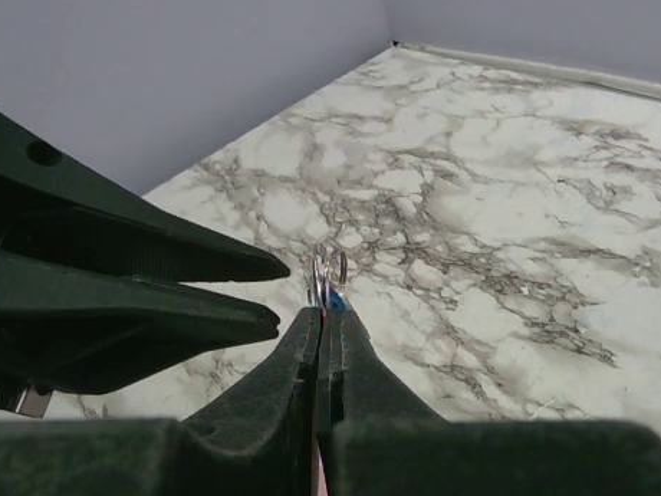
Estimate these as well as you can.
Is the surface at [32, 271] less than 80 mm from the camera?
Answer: No.
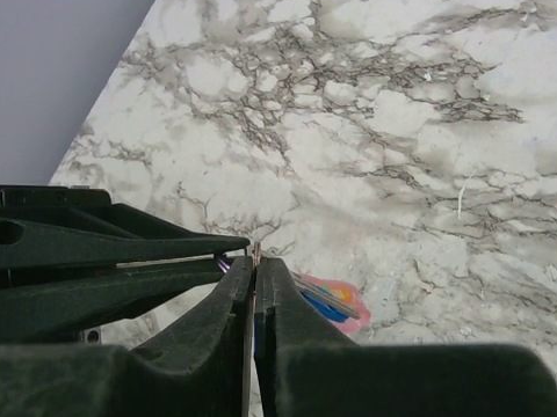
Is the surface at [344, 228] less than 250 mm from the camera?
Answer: No.
